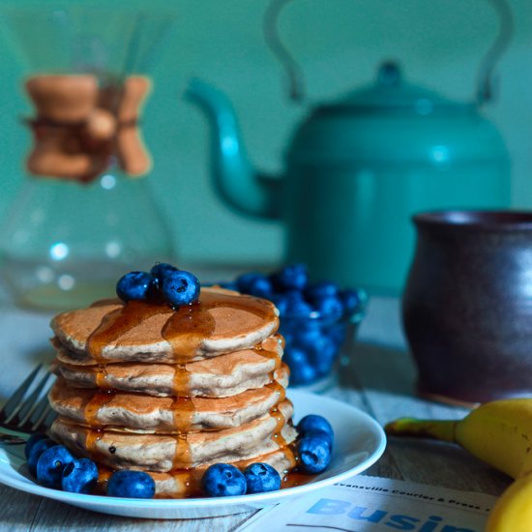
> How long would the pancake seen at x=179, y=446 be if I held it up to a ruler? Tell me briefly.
I'd put the pancake seen at x=179, y=446 at 9.5 cm.
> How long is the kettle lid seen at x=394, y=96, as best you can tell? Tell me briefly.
It measures roughly 9.7 cm.
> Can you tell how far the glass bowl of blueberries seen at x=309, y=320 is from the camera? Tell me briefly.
It's 67.9 cm away.
